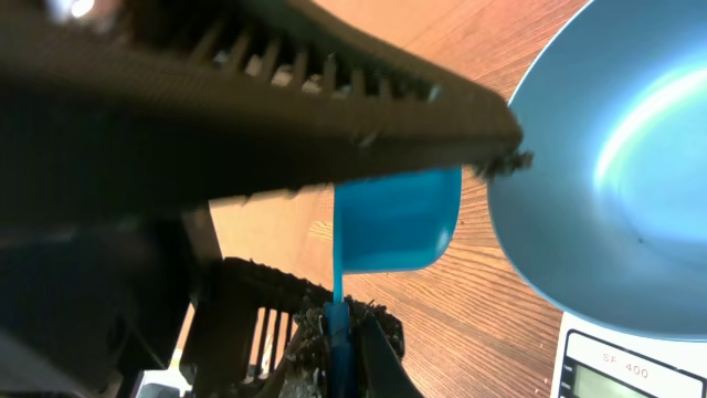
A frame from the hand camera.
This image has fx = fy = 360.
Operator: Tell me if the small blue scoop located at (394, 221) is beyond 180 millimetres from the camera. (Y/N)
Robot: N
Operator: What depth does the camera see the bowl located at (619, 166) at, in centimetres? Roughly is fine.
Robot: 21 centimetres
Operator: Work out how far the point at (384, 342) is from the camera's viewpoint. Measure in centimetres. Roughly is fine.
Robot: 7 centimetres
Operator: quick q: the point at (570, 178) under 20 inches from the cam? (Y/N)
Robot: Y
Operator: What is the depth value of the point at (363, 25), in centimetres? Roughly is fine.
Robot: 66 centimetres
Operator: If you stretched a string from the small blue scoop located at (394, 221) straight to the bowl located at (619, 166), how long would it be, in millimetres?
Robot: 179 millimetres
